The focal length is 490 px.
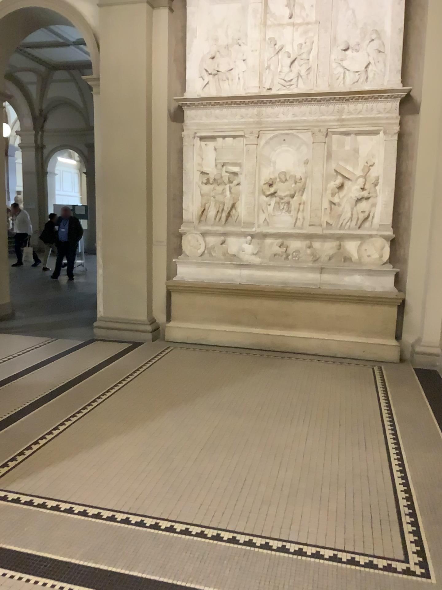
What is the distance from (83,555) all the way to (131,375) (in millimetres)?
2469

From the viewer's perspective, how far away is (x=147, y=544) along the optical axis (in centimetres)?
233

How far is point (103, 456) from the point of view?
124 inches

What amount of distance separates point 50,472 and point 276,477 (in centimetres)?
134

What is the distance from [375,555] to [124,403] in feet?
7.59

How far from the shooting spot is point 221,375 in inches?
188

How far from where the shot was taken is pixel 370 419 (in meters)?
3.82

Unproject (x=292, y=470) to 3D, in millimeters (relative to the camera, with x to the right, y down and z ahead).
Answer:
(434, 1090, 3039)

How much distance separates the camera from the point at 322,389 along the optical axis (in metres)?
4.45

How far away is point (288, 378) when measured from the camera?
4.76m

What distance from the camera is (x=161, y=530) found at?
95.9 inches

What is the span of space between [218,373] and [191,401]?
759 millimetres

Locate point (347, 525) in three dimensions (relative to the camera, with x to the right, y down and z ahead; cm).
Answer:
(64, 118, 250)

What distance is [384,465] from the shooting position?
10.2ft

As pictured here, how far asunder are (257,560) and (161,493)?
2.36 ft

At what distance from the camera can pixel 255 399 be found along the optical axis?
422 cm

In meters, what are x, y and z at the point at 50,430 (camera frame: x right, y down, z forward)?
(-1.21, 0.97, 3.47)
